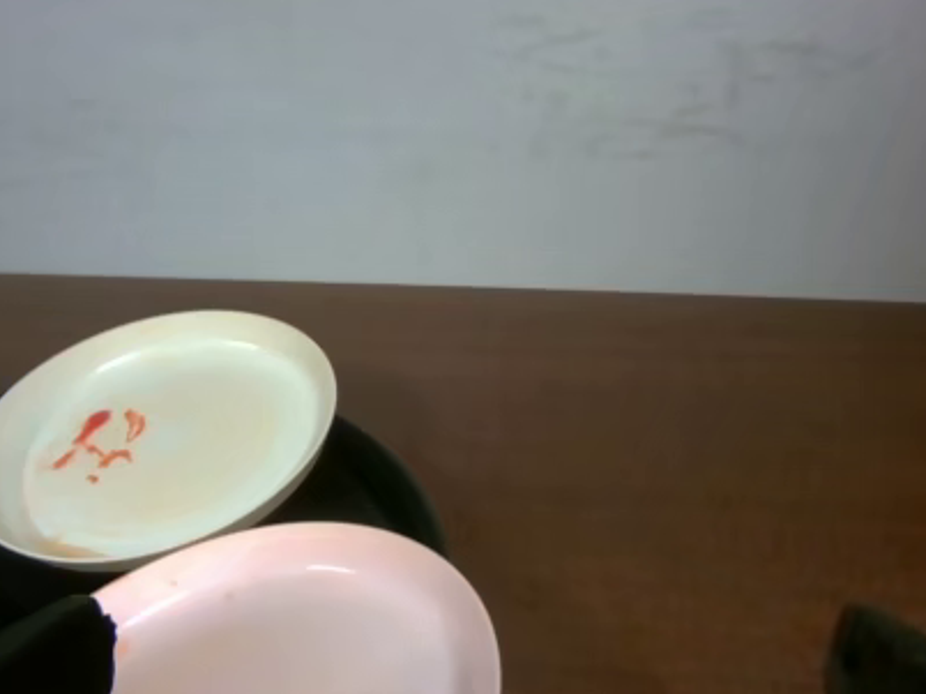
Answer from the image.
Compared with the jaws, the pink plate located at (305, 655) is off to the left.
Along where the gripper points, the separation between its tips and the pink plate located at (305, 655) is 0.141 m.
